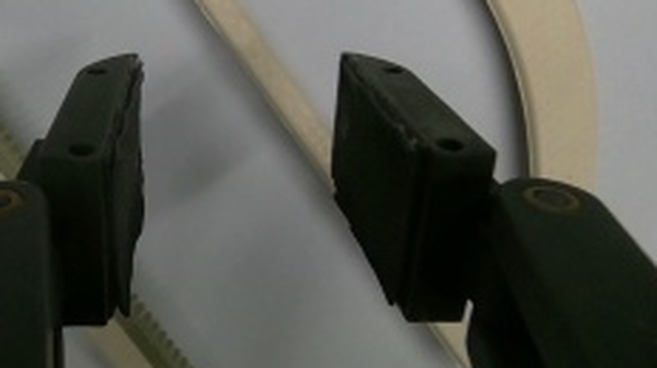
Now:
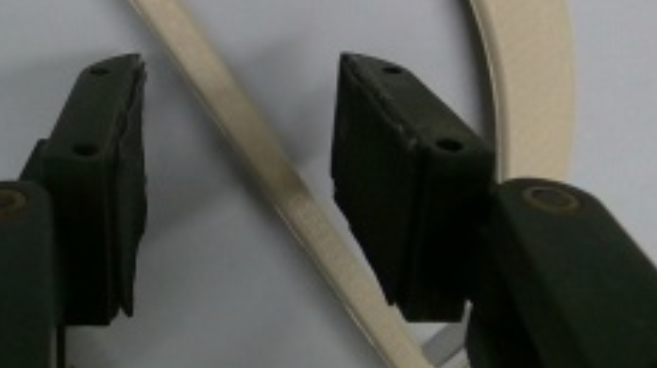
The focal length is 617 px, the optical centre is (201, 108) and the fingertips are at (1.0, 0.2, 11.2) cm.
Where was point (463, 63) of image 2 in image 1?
[493, 75]
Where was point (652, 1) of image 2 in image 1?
out of view
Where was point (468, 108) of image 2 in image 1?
[501, 115]
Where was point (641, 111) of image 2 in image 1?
out of view
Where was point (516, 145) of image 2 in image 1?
[547, 148]
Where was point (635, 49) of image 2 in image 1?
[652, 61]
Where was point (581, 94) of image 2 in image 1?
[605, 103]
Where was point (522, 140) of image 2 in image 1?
[552, 143]
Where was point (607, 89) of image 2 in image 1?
[629, 97]
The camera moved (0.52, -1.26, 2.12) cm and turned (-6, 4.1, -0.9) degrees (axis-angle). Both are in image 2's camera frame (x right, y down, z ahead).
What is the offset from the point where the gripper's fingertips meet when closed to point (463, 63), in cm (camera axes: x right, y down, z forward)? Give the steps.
In image 1: (493, 75)
Lens distortion: small
Corrected for the turn = (493, 75) rotated by (6, -4.1, 0.9) degrees = (444, 16)
Disparity in y = 16 - 63 = -47 px
Pixels from centre = 16 - 108 = -92 px
Depth = (focal length * move down - pixels from centre * move ahead) / disparity = (617 * (-1.26) - (-92) * 2.12) / (-47) = (-777.42 - (-195.04)) / (-47) = -582.38 / (-47) = 12.4 cm
Right of the camera = (x - centre x) * depth / focal length = (463 - 201) * 12.4 / 617 = 5.3 cm
Down from the camera = (y - centre y) * depth / focal length = (63 - 108) * 12.4 / 617 = -0.9 cm
From the fingertips = (right, down, depth) - fingertips = (5.3, -0.9, 12.4) - (1.0, 0.2, 11.2) = (4.3, -1.1, 1.2) cm
Would the fingertips close on that exact spot? no
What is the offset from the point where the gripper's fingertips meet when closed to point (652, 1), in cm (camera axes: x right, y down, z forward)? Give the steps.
In image 1: out of view, so can't triangulate
Estimated depth ≈ 12.8 cm
Right of the camera = (x - centre x) * depth / focal length = (652 - 201) * 12.8 / 617 = 9.4 cm
Down from the camera = (y - centre y) * depth / focal length = (1 - 108) * 12.8 / 617 = -2.2 cm
From the fingertips = (right, down, depth) - fingertips = (9.4, -2.2, 12.8) - (1.0, 0.2, 11.2) = (8.4, -2.4, 1.6) cm
Would the fingertips close on that exact spot? no
